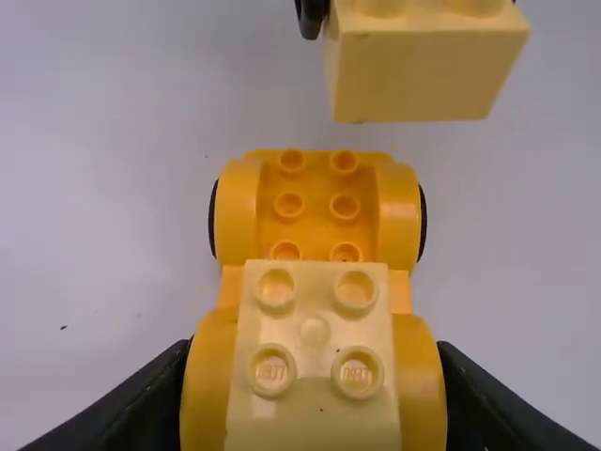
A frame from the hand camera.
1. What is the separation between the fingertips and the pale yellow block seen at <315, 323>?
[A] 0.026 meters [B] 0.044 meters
A
